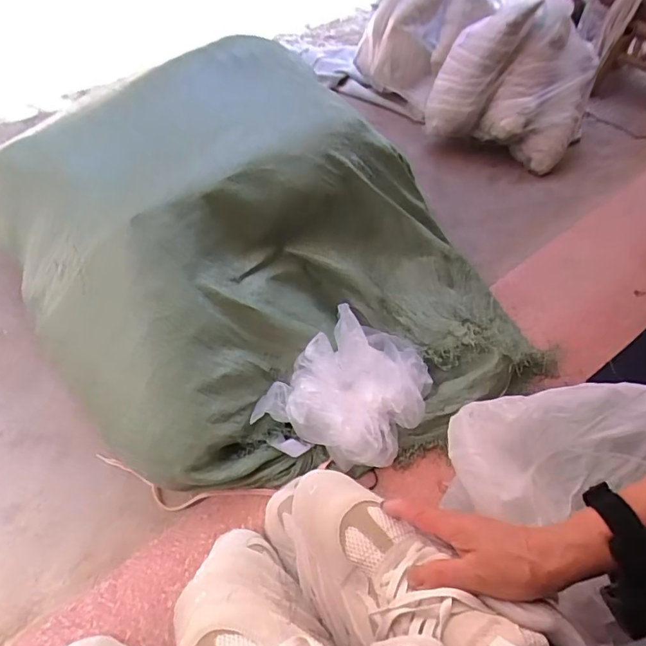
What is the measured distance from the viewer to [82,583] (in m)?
0.613

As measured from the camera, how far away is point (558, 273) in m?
1.033

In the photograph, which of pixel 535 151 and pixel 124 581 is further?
pixel 535 151

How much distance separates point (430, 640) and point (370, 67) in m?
1.821

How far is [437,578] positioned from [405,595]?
28 mm

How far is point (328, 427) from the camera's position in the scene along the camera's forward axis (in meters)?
0.639

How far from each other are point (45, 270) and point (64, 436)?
0.266 metres

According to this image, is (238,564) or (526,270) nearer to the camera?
(238,564)

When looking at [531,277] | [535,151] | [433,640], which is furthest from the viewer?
[535,151]

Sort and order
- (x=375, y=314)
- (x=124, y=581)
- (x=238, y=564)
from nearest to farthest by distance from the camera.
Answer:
(x=238, y=564) → (x=124, y=581) → (x=375, y=314)

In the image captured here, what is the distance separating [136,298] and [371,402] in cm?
34.5

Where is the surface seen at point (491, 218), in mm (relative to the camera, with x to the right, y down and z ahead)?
(420, -262, 1155)

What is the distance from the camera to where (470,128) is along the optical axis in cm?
131.5

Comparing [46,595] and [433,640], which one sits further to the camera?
[46,595]

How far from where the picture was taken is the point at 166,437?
0.561 m

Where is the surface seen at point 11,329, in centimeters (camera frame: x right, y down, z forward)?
(-56.4, 1.0, 85.9)

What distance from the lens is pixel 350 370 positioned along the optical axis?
2.239ft

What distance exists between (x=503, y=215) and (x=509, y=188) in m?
0.113

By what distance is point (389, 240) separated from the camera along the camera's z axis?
0.819 m

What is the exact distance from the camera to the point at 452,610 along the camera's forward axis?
1.092 ft

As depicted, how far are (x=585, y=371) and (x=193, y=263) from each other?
0.750 metres

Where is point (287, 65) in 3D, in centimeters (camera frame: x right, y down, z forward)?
(-6.2, -44.7, 80.0)

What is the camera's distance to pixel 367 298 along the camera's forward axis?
2.637ft
